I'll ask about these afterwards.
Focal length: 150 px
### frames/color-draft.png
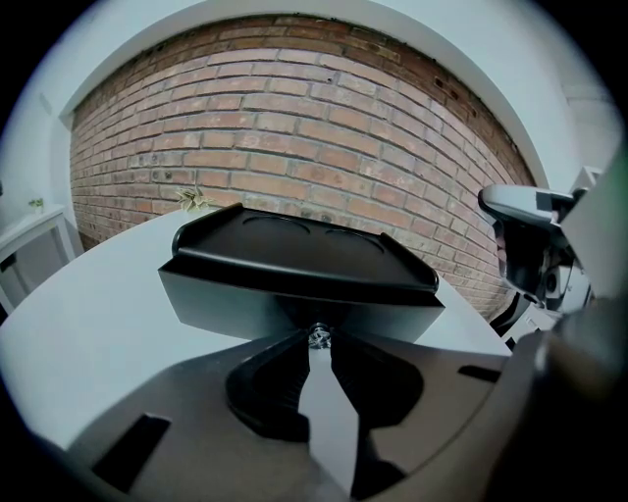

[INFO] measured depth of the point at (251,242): 13.0cm
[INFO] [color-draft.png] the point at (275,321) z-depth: 11.2cm
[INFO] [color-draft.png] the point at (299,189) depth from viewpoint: 39.7cm
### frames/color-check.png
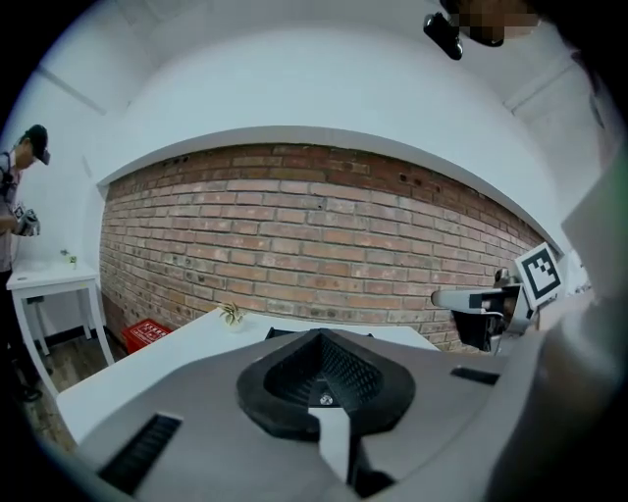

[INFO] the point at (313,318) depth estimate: 53.6cm
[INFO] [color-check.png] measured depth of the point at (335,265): 53.7cm
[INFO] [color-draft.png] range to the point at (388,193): 40.6cm
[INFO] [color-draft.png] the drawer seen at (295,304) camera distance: 10.5cm
